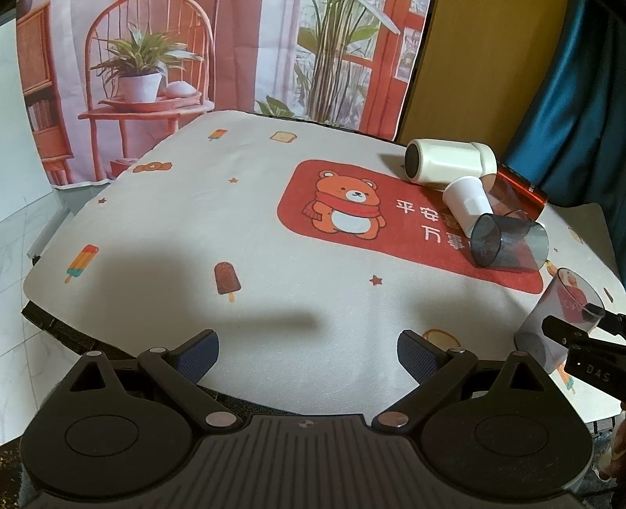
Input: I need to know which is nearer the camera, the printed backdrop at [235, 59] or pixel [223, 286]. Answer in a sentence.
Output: Between the printed backdrop at [235, 59] and pixel [223, 286], the one that comes first in depth is pixel [223, 286].
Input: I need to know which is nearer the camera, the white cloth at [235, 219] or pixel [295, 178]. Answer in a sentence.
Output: Between the white cloth at [235, 219] and pixel [295, 178], the one that comes first in depth is the white cloth at [235, 219].
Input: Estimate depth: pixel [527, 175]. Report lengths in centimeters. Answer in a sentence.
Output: Relative to the camera, pixel [527, 175] sits at a depth of 48.9 centimeters.
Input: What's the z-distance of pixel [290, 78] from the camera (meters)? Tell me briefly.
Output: From the lens, pixel [290, 78] is about 0.606 meters away.
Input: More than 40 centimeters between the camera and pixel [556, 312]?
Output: No.
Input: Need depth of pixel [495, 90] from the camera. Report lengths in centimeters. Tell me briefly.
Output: The range from the camera to pixel [495, 90] is 44.1 centimeters.
